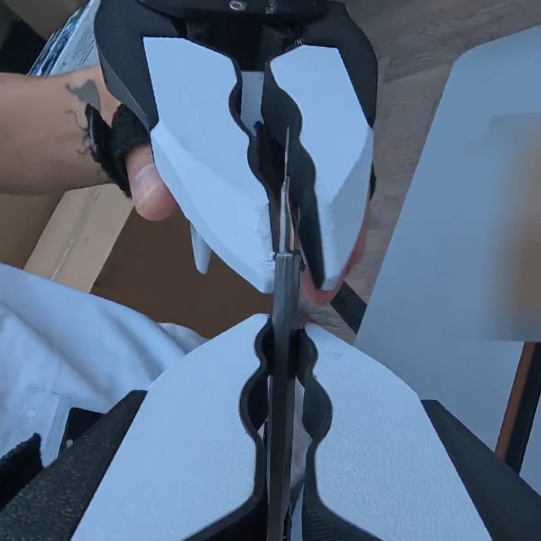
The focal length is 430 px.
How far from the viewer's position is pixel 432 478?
0.068 meters

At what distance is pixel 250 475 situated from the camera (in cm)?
7.0

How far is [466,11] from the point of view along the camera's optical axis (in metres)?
1.891

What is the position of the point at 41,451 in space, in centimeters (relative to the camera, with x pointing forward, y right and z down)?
(23.1, -12.6, 10.2)

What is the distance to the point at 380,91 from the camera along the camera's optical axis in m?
1.991

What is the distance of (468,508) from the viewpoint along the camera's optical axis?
62 millimetres

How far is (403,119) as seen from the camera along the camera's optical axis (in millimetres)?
1800

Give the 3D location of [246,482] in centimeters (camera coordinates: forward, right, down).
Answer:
(6.8, -0.4, 3.6)

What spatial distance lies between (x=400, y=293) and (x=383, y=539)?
0.396 metres

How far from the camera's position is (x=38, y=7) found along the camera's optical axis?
75.18 inches

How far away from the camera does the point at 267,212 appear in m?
0.118

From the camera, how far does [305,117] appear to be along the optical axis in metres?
0.143

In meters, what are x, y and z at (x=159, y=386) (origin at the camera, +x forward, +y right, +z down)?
(0.094, -0.024, 0.027)
